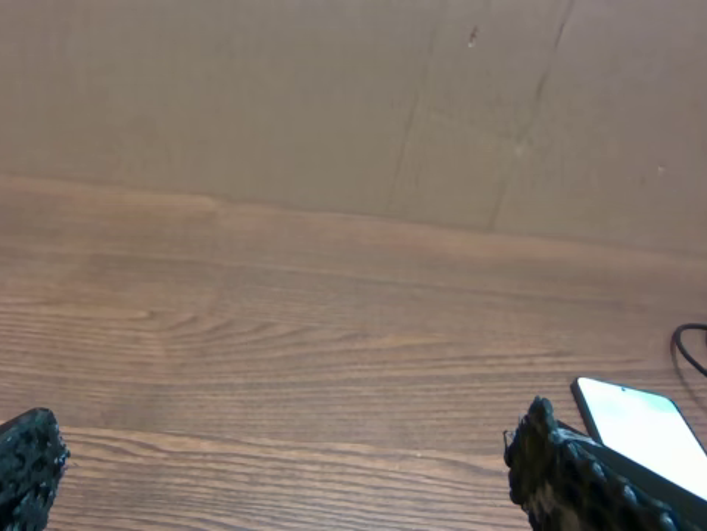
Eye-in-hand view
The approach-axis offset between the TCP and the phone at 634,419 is 195 mm.
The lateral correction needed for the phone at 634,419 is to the right.
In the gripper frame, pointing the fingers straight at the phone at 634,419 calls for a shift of 251 mm to the right and 184 mm down.
